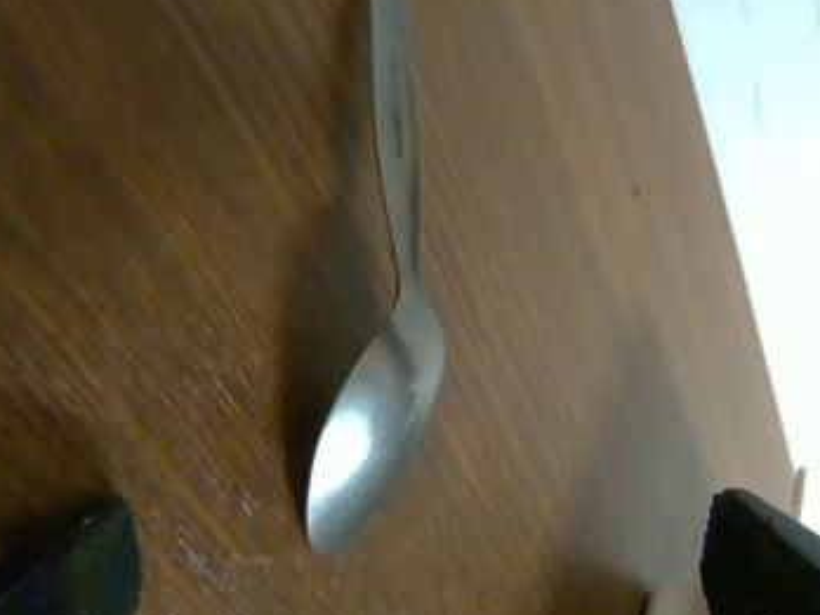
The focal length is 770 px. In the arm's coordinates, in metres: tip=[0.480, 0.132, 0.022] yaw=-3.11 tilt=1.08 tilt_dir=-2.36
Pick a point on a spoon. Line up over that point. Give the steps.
Spoon: pixel (385, 401)
Spot straight below the gripper: (232, 509)
Offset right in the picture ≈ 0.027 m
Offset up in the picture ≈ 0.016 m
Picture right, in the arm's axes = (cos(yaw), sin(yaw)) = (cos(-3.11), sin(-3.11)) = (-1.000, -0.032)
Picture up, in the arm's axes = (-sin(yaw), cos(yaw)) = (0.032, -1.000)
Move = offset right × picture right + offset up × picture up = 0.027 × (-1.000, -0.032) + 0.016 × (0.032, -1.000) = (-0.026, -0.017) m
Goal = tip + move = (0.480, 0.132) + (-0.026, -0.017) = (0.454, 0.115) m
Distance to move = √((-0.026)² + (-0.017)²) = 0.031 m
Lined up before the move (within 0.02 m)? 0.031 ≥ 0.02, so no
